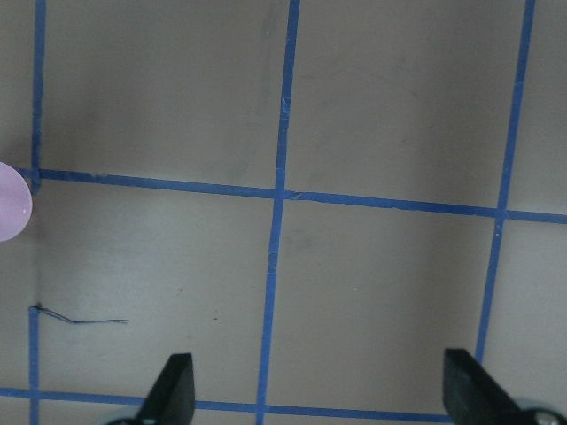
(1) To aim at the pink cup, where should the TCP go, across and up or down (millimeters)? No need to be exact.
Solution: 283 millimeters to the left and 50 millimeters up, roughly.
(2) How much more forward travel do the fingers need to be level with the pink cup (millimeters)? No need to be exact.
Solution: Looks like 255 millimeters.
